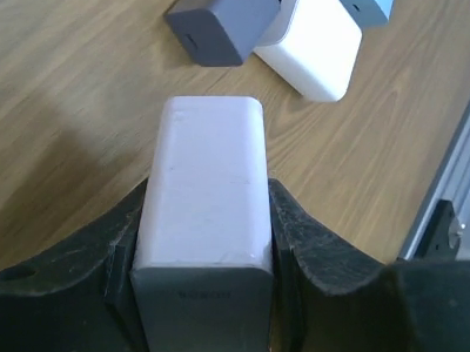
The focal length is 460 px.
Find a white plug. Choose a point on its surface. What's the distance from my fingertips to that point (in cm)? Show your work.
Where the fingertips would meet: pixel (214, 184), depth ≈ 14.9 cm
White plug: pixel (207, 180), depth ≈ 10.3 cm
Ahead = object depth − fingertip depth = 10.3 − 14.9 = -4.6 cm
Right of the fingertips ≈ 0.0 cm
Down from the fingertips ≈ -0.6 cm
Total distance = √(ahead² + right² + down²) = √((-4.6)² + 0.0² + (-0.6)²) = 4.6 cm
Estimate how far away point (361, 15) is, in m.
0.265
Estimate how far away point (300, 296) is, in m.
0.073
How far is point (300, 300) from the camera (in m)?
0.072
